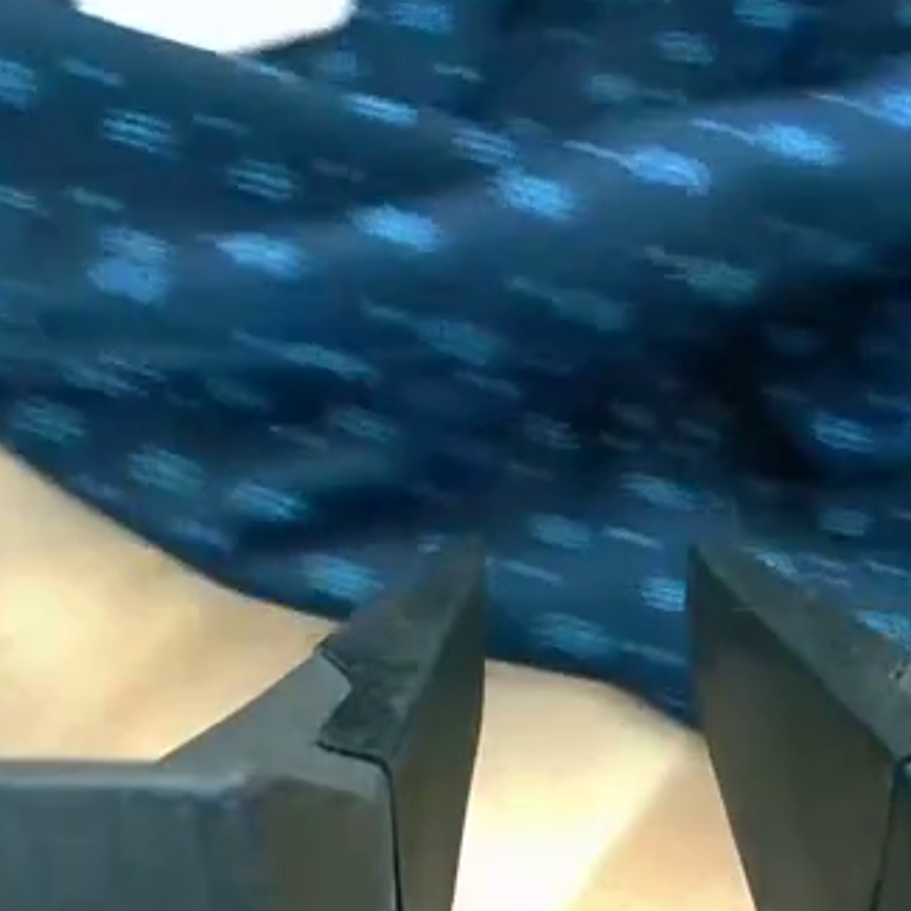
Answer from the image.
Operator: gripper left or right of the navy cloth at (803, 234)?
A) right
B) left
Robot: B
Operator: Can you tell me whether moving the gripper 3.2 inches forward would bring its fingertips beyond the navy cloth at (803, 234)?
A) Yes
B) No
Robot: A
